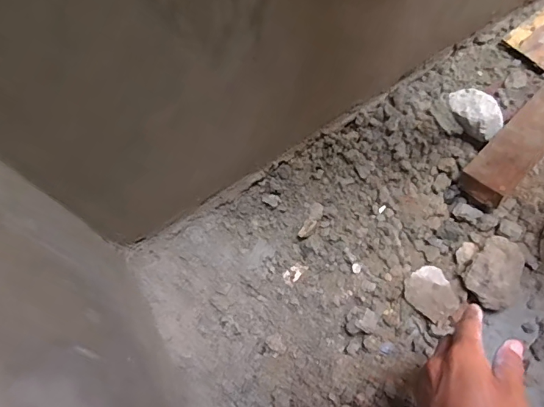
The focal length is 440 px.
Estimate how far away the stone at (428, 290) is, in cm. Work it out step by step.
Endpoints: (413, 272), (445, 320)
True size ~ 7.1 cm
Apparent size = sqrt((445 - 413)**2 + (320 - 272)**2) = 58 px
Distance from the camera = focal length * true size / apparent size = 440 * 7.1 / 58 = 53.9 cm
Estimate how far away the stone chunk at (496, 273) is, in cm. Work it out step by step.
Endpoints: (518, 245), (478, 301)
True size ~ 8.4 cm
Apparent size = sqrt((518 - 478)**2 + (301 - 245)**2) = 69 px
Distance from the camera = focal length * true size / apparent size = 440 * 8.4 / 69 = 53.6 cm
